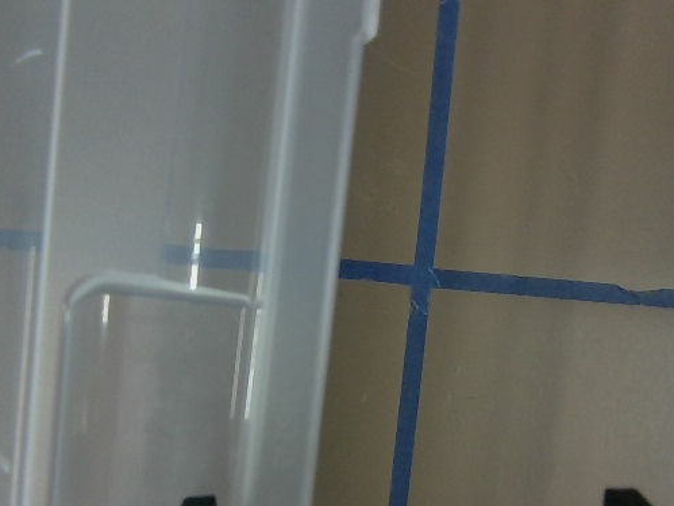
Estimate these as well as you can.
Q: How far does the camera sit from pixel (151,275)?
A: Around 31.3 cm
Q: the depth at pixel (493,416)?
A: Around 32.2 cm
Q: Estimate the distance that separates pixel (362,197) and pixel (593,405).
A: Around 16.4 cm
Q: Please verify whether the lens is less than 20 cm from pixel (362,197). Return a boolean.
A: False
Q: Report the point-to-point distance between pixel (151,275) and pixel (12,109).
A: Around 10.2 cm
